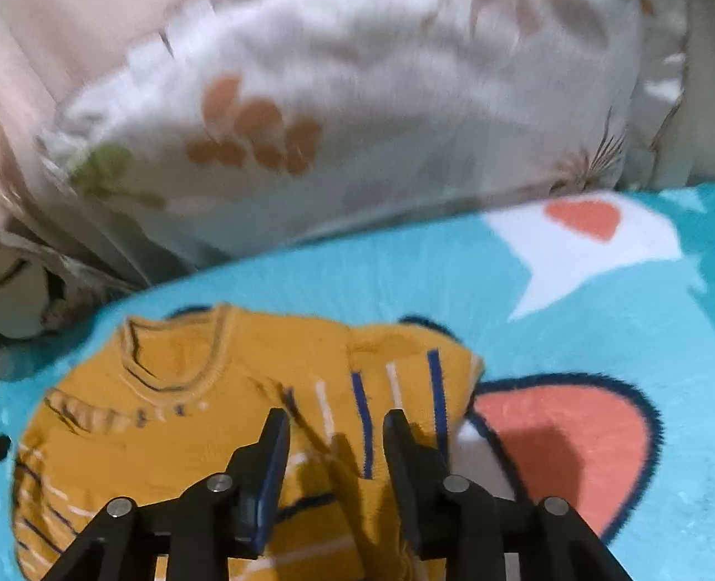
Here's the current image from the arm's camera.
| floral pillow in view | yes |
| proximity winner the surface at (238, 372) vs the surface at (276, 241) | the surface at (238, 372) |
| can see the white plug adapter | no |
